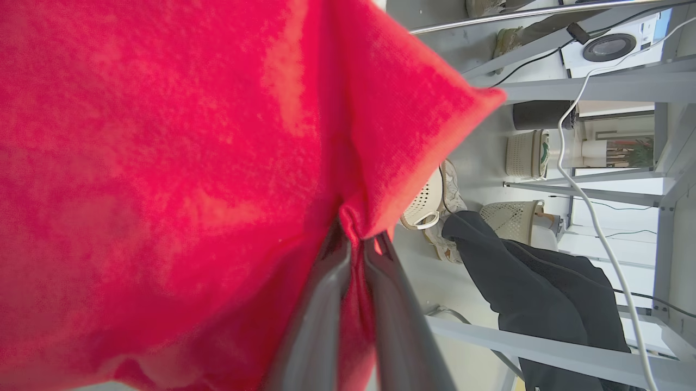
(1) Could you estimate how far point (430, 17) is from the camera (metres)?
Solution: I'd estimate 0.978 m.
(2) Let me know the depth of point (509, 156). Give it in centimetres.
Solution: 153.3 cm.
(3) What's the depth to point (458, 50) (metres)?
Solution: Somewhere near 1.143 m.
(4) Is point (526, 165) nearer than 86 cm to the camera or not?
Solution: no
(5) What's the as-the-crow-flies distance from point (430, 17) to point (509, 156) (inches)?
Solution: 37.3 in
